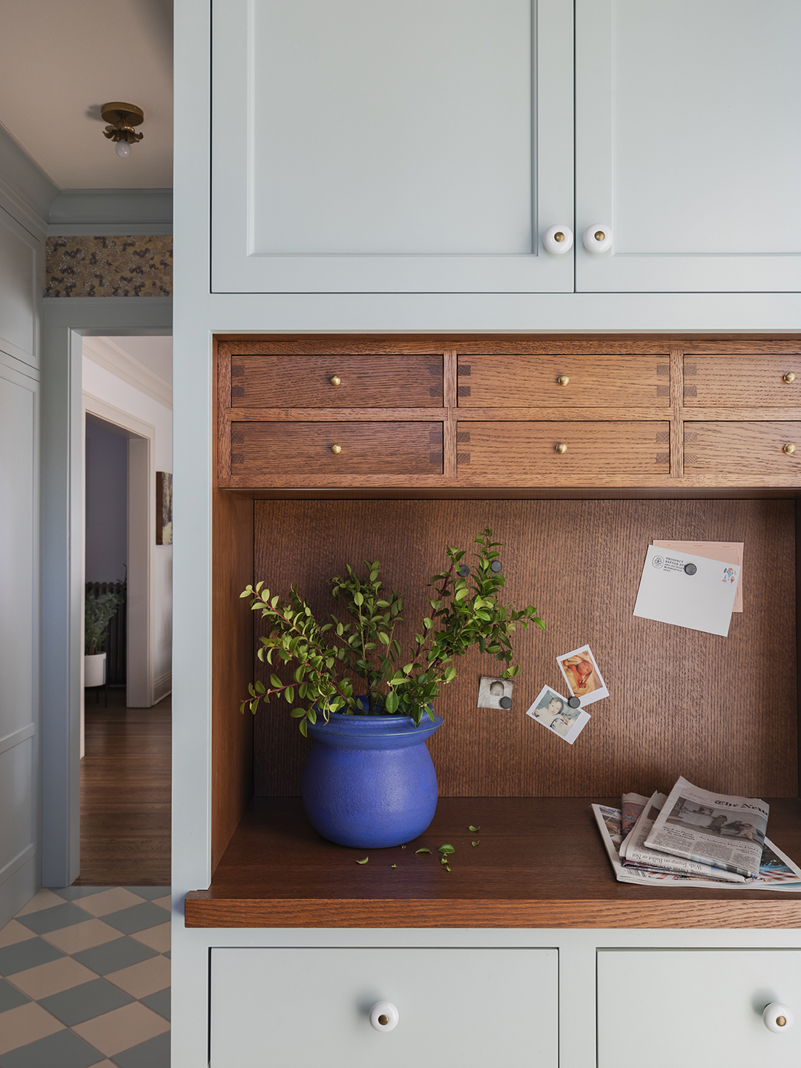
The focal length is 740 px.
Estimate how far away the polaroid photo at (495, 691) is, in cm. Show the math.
Opposite edges: (478, 692), (512, 692)
Actual span ≈ 6.4 cm
Span in the image = 512 - 478 = 34 px
Distance = focal length * actual span / span in the image = 740 * 6.4 / 34 = 139.3 cm
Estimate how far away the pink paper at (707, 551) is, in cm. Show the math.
Opposite edges: (653, 544), (743, 544)
Actual span ≈ 17.0 cm
Span in the image = 743 - 653 = 90 px
Distance = focal length * actual span / span in the image = 740 * 17.0 / 90 = 139.8 cm
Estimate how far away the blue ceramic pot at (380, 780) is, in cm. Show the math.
Opposite edges: (302, 779), (436, 779)
Actual span ≈ 20.6 cm
Span in the image = 436 - 302 = 134 px
Distance = focal length * actual span / span in the image = 740 * 20.6 / 134 = 113.8 cm
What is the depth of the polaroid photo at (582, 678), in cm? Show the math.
Opposite edges: (571, 651), (593, 703)
Actual span ≈ 10.6 cm
Span in the image = sqrt((593 - 571)^2 + (703 - 651)^2) = 56 px
Distance = focal length * actual span / span in the image = 740 * 10.6 / 56 = 140.1 cm
